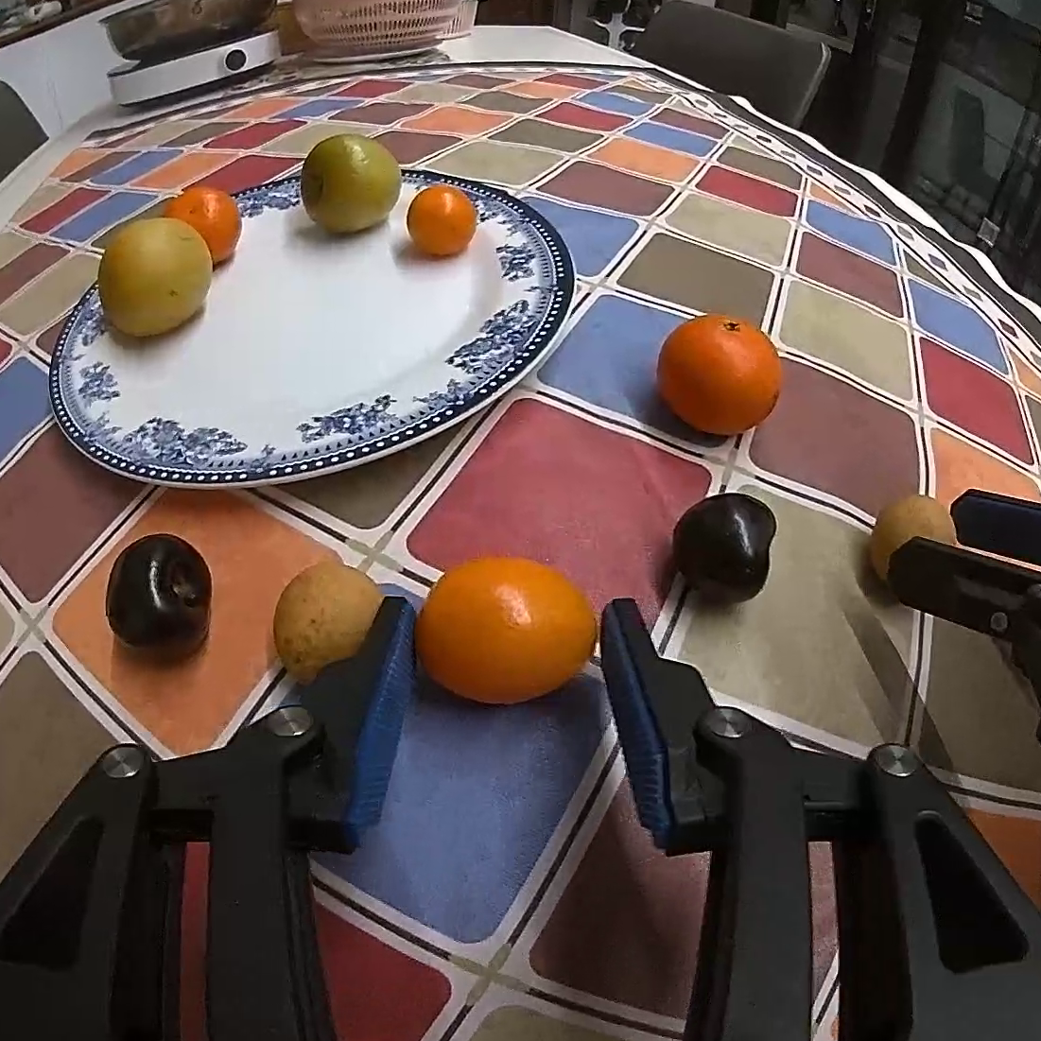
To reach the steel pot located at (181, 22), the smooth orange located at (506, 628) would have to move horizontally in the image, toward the left.
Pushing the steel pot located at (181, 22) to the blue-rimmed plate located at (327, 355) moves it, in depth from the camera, closer
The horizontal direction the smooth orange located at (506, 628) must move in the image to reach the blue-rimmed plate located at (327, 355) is left.
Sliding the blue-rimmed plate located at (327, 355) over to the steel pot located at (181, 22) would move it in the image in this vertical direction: up.
